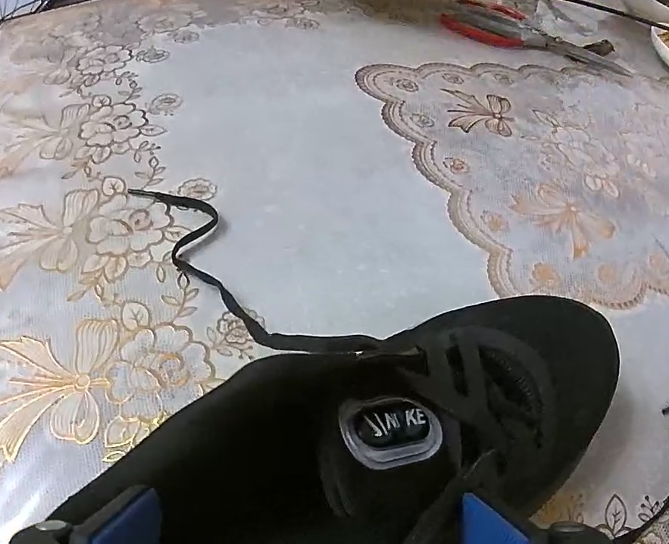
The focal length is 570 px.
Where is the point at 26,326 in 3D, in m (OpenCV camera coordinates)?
(-0.172, 0.026, 0.281)

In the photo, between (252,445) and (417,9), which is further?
(417,9)

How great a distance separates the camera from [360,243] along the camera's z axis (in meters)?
0.344

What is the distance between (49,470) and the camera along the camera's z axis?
0.760 ft

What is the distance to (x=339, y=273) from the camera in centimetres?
32.7

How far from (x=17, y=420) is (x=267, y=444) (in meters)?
0.160

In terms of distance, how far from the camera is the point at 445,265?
0.341m

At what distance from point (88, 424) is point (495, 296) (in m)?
0.239

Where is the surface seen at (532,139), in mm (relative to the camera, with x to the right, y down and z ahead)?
(164, -114, 443)

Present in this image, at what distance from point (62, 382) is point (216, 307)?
3.65 inches

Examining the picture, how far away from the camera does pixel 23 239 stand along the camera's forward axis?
12.61 inches

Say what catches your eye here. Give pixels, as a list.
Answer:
- gold-patterned lace tablecloth (297,148)

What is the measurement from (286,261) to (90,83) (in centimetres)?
26.3

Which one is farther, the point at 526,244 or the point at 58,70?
the point at 58,70

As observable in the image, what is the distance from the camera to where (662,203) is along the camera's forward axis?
0.421 m

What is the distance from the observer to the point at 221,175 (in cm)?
37.1

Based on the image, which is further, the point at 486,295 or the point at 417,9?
the point at 417,9

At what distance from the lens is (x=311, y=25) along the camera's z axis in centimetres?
52.8
